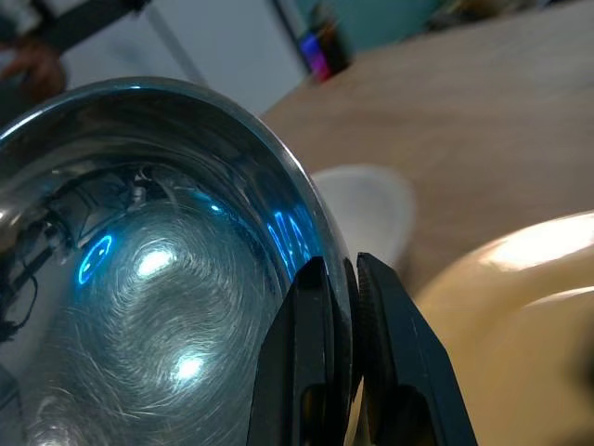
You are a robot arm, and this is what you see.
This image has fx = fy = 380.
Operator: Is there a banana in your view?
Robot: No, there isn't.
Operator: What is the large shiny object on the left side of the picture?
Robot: A metal bowl.
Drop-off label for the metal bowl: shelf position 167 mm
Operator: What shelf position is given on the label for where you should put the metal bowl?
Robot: The label gives a shelf position of 167 mm.
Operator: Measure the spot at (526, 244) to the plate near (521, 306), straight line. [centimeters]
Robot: 3.2
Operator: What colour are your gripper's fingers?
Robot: Your gripper's fingers are black.
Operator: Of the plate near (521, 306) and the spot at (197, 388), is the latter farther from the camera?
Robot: No
